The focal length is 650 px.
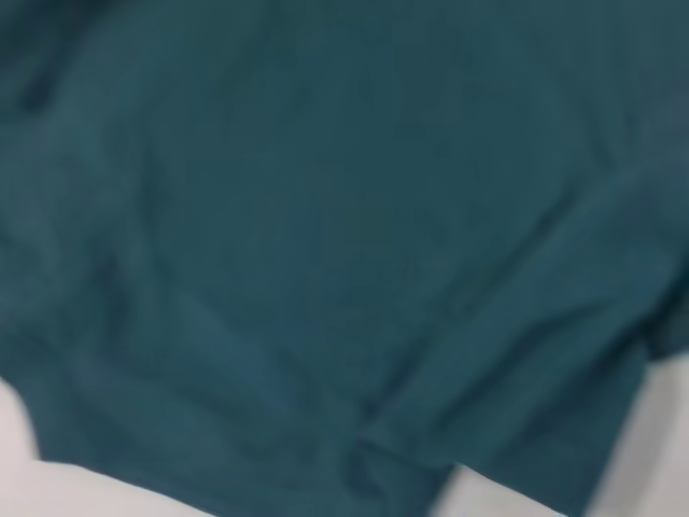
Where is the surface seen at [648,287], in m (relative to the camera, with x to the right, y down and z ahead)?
(0.130, 0.012, 0.286)

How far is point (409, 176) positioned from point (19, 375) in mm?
223

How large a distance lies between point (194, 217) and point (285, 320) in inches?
3.07

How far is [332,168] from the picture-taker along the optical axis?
0.342m

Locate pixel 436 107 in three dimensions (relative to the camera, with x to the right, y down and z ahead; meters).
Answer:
(0.045, -0.081, 0.345)

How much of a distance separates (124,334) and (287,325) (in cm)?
8.6

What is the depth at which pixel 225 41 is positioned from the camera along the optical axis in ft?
1.266

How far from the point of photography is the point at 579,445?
0.276 metres

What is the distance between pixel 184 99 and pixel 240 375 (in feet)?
0.538

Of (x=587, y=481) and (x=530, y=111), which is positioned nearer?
(x=587, y=481)

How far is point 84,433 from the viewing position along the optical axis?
0.320 m

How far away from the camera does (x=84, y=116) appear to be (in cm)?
38.1

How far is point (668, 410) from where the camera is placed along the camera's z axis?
276mm

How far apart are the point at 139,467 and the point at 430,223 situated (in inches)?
7.12

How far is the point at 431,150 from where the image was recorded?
0.336 m

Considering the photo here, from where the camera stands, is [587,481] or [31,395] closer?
[587,481]

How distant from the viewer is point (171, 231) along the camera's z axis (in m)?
0.345

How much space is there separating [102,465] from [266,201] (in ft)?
0.493

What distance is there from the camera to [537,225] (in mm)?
313

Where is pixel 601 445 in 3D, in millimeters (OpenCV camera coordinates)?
(104, 77, 273)

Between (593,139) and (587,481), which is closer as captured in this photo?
(587,481)
